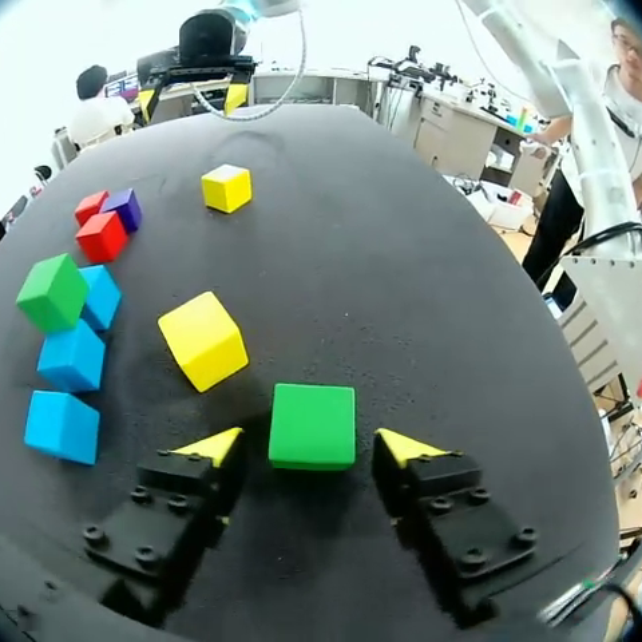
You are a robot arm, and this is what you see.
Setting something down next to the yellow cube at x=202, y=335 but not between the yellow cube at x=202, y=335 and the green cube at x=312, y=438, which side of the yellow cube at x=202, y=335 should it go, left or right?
left
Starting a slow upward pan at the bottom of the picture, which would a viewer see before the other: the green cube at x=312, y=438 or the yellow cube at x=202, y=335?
the green cube
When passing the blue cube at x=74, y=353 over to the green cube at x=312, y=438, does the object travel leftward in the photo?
no
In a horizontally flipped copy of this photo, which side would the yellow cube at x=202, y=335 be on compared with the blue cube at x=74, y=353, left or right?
left
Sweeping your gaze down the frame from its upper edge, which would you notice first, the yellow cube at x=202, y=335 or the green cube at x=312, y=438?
the yellow cube
